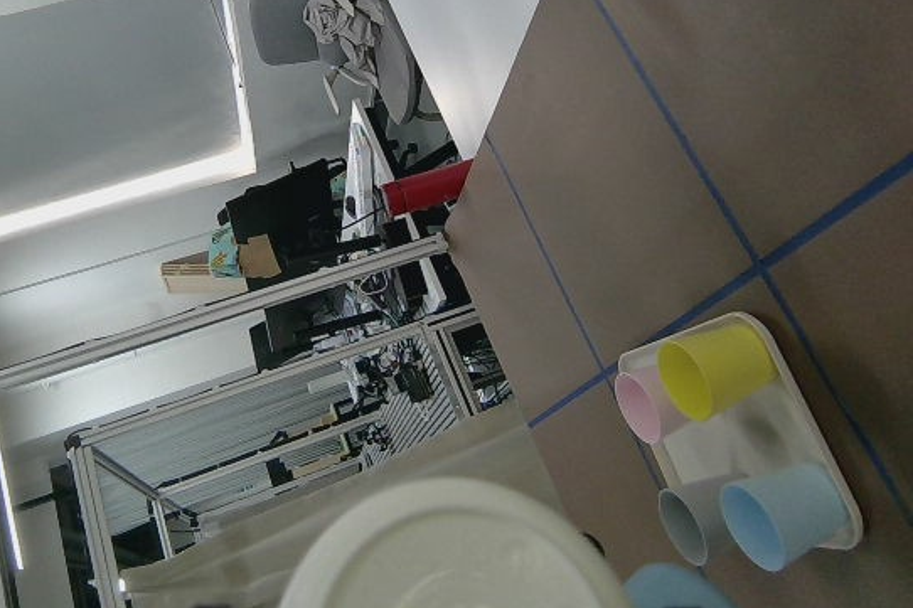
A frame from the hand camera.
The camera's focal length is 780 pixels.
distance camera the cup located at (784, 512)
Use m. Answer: 0.652 metres
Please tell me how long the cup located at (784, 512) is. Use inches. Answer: 3.9 inches
